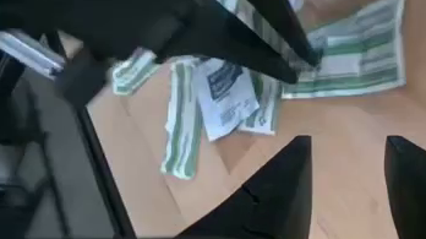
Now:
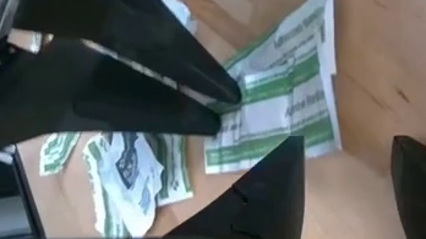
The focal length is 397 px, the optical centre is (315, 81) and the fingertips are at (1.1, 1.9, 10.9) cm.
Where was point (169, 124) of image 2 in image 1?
[266, 64]
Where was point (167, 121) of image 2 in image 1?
[265, 61]
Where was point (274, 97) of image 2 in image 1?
[350, 53]
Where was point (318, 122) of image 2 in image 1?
[383, 71]
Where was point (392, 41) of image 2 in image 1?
out of view
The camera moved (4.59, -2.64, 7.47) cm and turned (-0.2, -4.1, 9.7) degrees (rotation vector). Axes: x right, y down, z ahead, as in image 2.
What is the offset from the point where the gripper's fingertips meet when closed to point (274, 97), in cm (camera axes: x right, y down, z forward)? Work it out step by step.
In image 1: (350, 53)
Lens distortion: small
Corrected for the turn = (350, 53) rotated by (0.2, 4.1, -9.7) degrees = (373, 43)
Parallax in x = 373 − 274 = 99 px
Pixels from centre = 373 − 315 = 58 px
Depth = (focal length × move right − pixels from centre × move ahead) ÷ parallax = (397 × 4.59 − 58 × 7.47) ÷ 99 = (1822.23 − 433.26) ÷ 99 = 1388.97 ÷ 99 = 14.0 cm
Right of the camera = (x − centre x) × depth ÷ focal length = (274 − 315) × 14.0 ÷ 397 = -1.4 cm
Down from the camera = (y − centre y) × depth ÷ focal length = (97 − 81) × 14.0 ÷ 397 = 0.6 cm
Offset = (right, down, depth) − fingertips = (-1.4, 0.6, 14.0) − (1.1, 1.9, 10.9) = (-2.5, -1.3, 3.1) cm
If I closed now, would that point be between the fingertips? no
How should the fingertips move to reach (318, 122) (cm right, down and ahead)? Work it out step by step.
In image 1: (383, 71)
Lens distortion: small
Corrected for the turn = (383, 71) rotated by (0.2, 4.1, -9.7) degrees = (410, 56)
Parallax in x = 410 − 318 = 92 px
Pixels from centre = 410 − 315 = 95 px
Depth = (focal length × move right − pixels from centre × move ahead) ÷ parallax = (397 × 4.59 − 95 × 7.47) ÷ 92 = (1822.23 − 709.65) ÷ 92 = 1112.58 ÷ 92 = 12.1 cm
Right of the camera = (x − centre x) × depth ÷ focal length = (318 − 315) × 12.1 ÷ 397 = 0.1 cm
Down from the camera = (y − centre y) × depth ÷ focal length = (122 − 81) × 12.1 ÷ 397 = 1.2 cm
Offset = (right, down, depth) − fingertips = (0.1, 1.2, 12.1) − (1.1, 1.9, 10.9) = (-1.0, -0.7, 1.2) cm
If I closed now, would that point be between the fingertips? maybe
